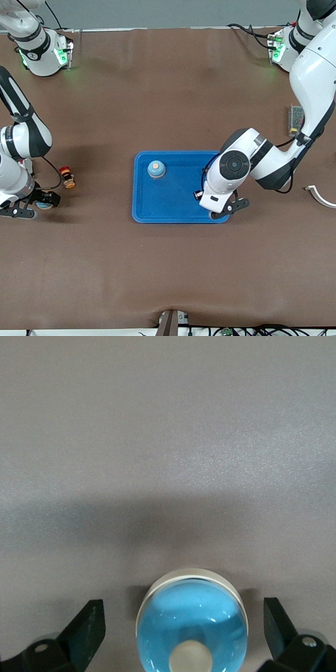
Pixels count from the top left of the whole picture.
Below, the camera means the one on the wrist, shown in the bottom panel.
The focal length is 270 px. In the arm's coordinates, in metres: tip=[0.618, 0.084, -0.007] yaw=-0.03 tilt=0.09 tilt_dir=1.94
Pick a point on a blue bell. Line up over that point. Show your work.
Blue bell: at (190, 628)
Spot straight below the gripper: (183, 603)
Error right in the image ≈ 0.006 m
Error up in the image ≈ 0.001 m
Image right, in the arm's axes = (cos(yaw), sin(yaw)) = (cos(-0.03), sin(-0.03)) = (1.000, -0.030)
Image up, in the arm's axes = (-sin(yaw), cos(yaw)) = (0.030, 1.000)
Move = error right * image right + error up * image up = 0.006 * (1.000, -0.030) + 0.001 * (0.030, 1.000) = (0.006, 0.001) m
New position = tip + move = (0.618, 0.084) + (0.006, 0.001) = (0.624, 0.085) m
Length of the move = sqrt(0.006^2 + 0.001^2) = 0.006 m
Lined up to begin with (within 0.02 m)? 0.006 < 0.02, so yes
